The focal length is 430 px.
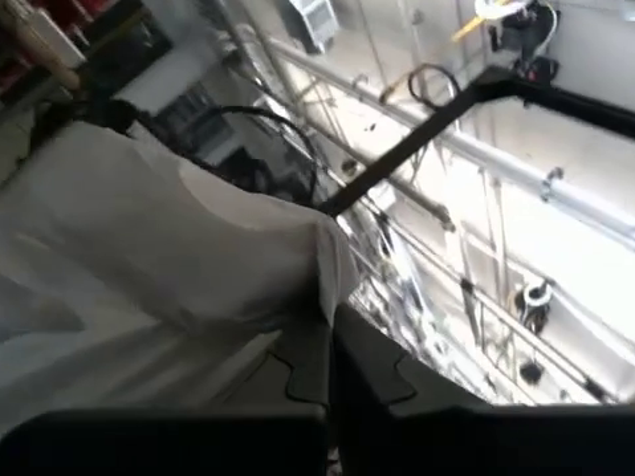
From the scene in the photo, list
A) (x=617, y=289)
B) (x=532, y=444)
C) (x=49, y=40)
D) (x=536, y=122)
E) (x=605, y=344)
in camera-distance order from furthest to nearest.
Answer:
(x=605, y=344), (x=617, y=289), (x=536, y=122), (x=49, y=40), (x=532, y=444)

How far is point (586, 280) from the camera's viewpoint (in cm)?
347.3

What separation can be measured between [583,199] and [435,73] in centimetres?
133.8

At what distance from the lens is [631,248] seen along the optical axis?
232.1 centimetres

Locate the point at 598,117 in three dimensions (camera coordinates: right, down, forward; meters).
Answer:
(0.433, -0.187, 0.691)

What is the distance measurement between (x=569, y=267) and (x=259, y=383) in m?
4.027

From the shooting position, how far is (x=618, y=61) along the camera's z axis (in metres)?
2.130

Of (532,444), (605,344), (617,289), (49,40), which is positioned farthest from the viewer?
(605,344)

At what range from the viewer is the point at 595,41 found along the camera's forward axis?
7.068ft

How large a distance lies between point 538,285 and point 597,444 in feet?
14.510

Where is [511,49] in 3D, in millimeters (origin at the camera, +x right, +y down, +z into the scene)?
(1007, -984, 2312)

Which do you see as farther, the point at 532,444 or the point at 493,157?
the point at 493,157

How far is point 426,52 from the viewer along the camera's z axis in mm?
3179

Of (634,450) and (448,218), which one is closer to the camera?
(634,450)

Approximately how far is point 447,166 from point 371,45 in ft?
4.059

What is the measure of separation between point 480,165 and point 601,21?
1.245 meters

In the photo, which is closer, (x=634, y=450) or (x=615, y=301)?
(x=634, y=450)

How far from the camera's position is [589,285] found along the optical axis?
3.492m

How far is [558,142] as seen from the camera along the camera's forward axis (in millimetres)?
2776

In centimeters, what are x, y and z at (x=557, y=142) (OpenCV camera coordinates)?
(149.7, -59.8, 278.7)

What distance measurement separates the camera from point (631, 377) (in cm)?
378.2

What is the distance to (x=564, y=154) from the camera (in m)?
2.806

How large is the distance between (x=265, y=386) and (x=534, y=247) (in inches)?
162.56
